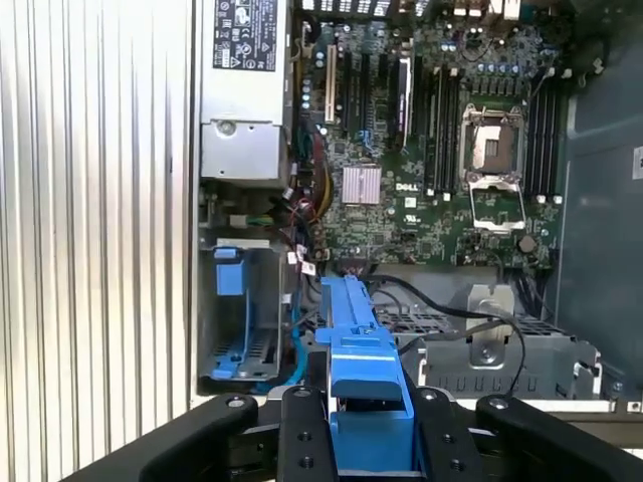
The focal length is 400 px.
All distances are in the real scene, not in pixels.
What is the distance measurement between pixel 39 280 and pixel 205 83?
0.382 meters

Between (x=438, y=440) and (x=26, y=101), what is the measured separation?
0.617 metres

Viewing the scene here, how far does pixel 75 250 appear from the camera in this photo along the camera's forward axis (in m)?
0.512

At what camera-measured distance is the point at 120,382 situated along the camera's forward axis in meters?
0.522

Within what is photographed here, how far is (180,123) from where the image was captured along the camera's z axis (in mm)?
323

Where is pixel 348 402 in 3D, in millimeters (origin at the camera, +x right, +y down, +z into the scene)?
(8, 44, 111)

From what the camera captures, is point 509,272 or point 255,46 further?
point 509,272

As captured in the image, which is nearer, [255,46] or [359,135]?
[255,46]

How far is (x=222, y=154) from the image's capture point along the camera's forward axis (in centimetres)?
33.1

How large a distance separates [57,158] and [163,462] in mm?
544

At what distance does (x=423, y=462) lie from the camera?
0.090 metres

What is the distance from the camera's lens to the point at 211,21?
1.053 ft

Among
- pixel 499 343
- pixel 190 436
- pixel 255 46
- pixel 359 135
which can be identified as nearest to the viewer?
pixel 190 436

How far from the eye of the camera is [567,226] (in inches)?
19.08

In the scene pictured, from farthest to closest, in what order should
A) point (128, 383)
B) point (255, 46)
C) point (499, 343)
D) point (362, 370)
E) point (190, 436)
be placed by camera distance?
point (128, 383), point (499, 343), point (255, 46), point (362, 370), point (190, 436)

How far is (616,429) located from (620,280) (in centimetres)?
14.0

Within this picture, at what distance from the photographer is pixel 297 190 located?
47.1 cm

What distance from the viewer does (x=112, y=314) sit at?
1.693 feet

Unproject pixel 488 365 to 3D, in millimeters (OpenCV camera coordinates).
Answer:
(176, 125, 416)

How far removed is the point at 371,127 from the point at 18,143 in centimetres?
45.2

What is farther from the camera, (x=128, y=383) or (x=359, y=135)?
(x=128, y=383)

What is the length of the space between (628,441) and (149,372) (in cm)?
53.0

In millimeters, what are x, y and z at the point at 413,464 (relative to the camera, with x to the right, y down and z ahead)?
(24, 58, 104)
